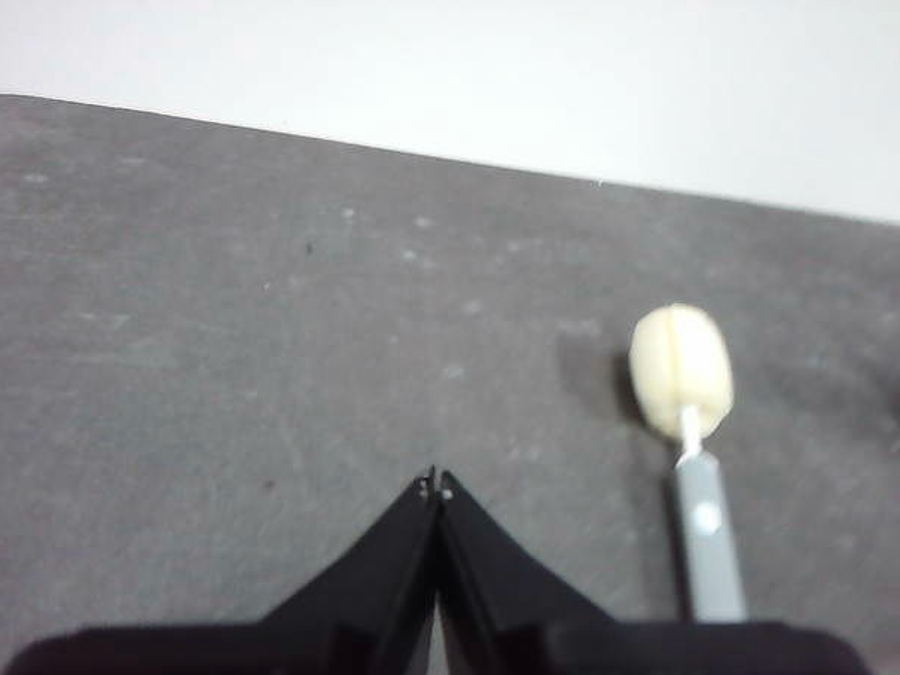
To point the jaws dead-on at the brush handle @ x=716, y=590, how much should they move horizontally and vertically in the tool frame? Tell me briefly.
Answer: It's 11.4 centimetres to the right and 11.4 centimetres down.
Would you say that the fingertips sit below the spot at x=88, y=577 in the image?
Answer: No.
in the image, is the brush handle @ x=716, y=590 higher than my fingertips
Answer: No.
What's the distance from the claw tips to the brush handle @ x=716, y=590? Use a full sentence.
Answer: Measured at the fingertips, my distance to the brush handle is 19.6 centimetres.
